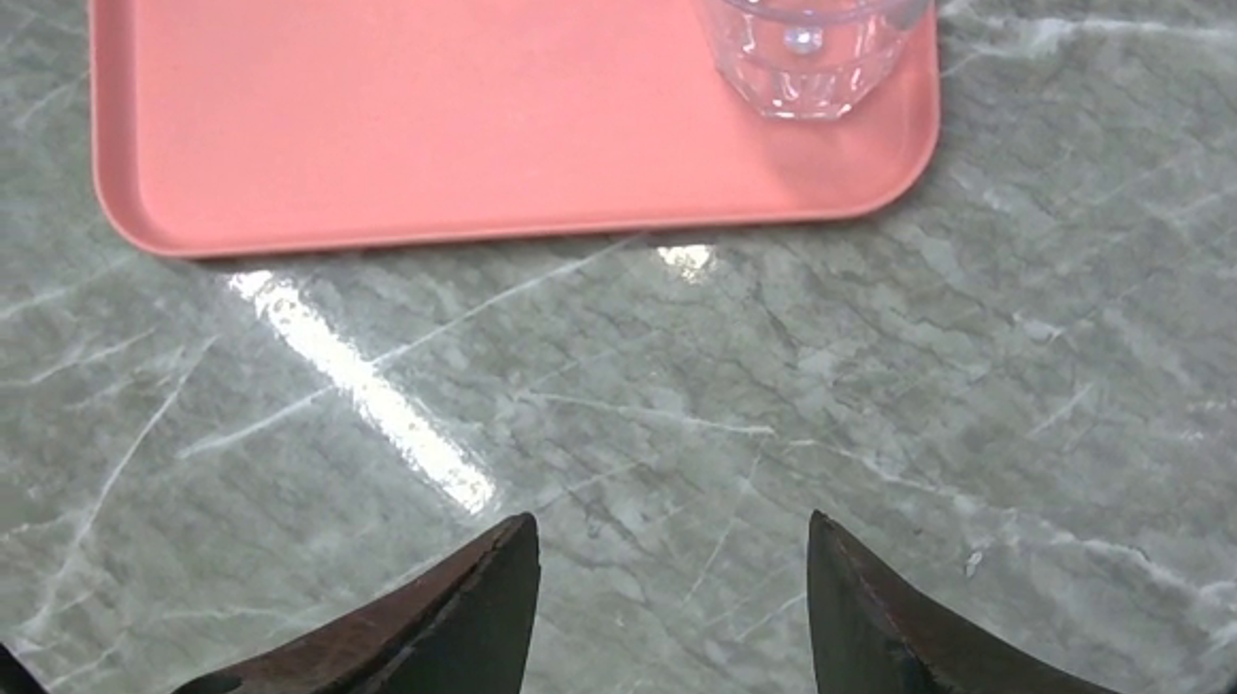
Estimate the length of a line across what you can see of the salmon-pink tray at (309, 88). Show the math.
Real size ≈ 30.9 cm
Edges: (92, 91), (937, 91)
Apparent size = 937 - 92 = 845 px
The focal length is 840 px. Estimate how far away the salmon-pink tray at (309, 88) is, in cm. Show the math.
Depth = focal length * real size / apparent size = 840 * 30.9 / 845 = 30.7 cm
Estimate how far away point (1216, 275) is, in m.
0.286
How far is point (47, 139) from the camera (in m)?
0.324
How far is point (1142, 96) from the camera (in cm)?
28.8
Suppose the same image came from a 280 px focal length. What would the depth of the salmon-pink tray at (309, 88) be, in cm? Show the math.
Depth = focal length * real size / apparent size = 280 * 30.9 / 845 = 10.2 cm
